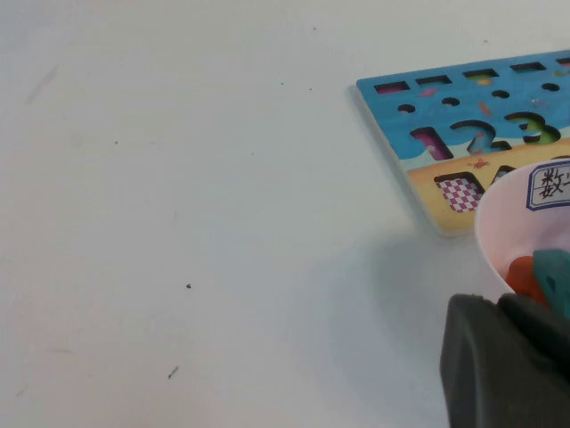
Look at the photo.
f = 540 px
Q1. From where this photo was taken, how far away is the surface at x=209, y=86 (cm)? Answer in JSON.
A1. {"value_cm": 46.0}

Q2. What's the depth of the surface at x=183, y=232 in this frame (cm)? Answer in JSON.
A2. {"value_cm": 32.2}

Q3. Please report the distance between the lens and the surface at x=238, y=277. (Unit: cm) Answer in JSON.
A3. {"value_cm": 29.1}

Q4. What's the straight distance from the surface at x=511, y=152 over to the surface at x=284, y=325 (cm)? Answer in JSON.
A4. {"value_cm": 19.5}

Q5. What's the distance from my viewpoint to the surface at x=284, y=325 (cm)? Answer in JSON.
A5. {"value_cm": 26.5}

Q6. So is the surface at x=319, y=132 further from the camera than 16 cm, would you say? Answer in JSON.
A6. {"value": true}

